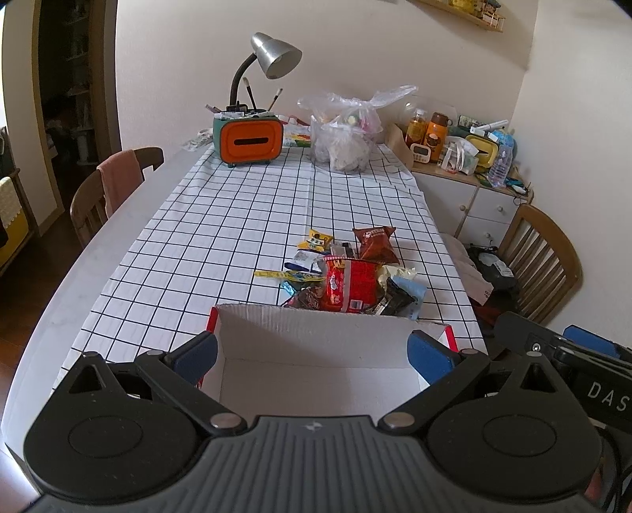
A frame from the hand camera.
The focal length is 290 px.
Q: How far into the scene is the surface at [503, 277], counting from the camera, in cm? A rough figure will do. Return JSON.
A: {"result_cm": 99}
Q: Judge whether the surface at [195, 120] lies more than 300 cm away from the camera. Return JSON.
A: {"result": false}
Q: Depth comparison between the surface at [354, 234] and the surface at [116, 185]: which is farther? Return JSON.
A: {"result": "surface at [116, 185]"}
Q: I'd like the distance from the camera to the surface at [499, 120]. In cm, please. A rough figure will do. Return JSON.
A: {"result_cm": 108}
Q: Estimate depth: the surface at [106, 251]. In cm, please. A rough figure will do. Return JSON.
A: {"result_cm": 49}
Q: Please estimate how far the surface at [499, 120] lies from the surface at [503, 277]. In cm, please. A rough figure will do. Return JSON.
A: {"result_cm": 76}
